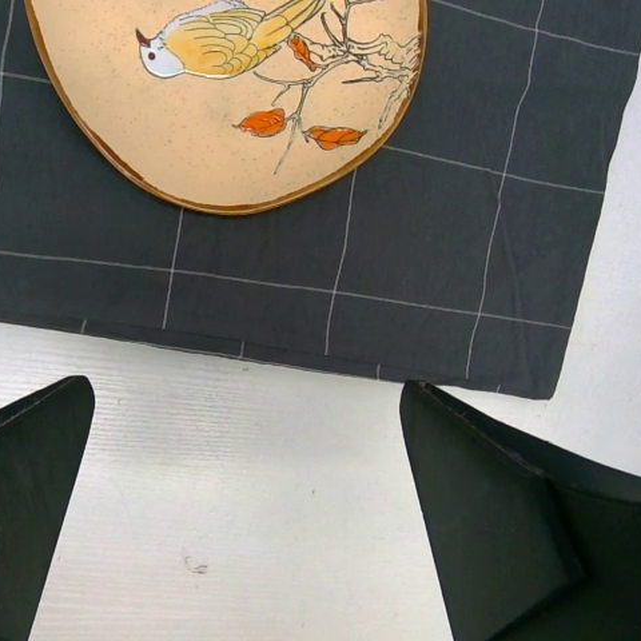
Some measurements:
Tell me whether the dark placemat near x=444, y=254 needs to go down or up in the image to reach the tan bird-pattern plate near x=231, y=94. up
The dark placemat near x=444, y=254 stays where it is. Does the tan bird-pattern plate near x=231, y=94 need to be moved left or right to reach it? right
